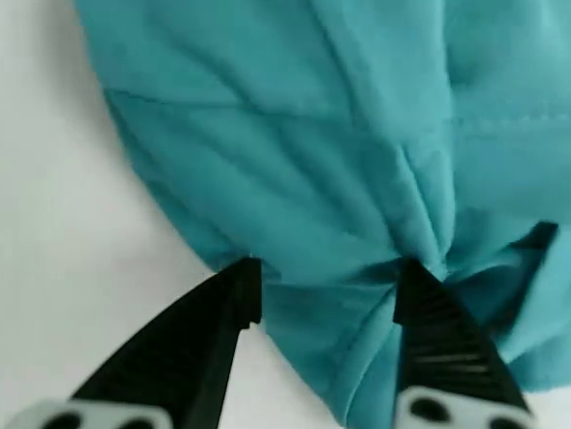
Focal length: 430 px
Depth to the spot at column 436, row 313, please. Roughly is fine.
Around 0.10 m

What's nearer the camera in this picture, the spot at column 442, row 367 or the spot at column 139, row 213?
The spot at column 442, row 367

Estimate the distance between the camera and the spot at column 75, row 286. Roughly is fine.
Around 0.17 m

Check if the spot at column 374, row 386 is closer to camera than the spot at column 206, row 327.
No

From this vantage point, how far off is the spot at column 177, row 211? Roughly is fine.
Around 0.15 m

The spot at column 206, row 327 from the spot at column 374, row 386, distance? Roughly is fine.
Around 0.07 m

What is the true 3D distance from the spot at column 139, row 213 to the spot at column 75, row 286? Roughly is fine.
Around 0.04 m

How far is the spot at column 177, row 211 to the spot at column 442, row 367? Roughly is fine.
Around 0.10 m

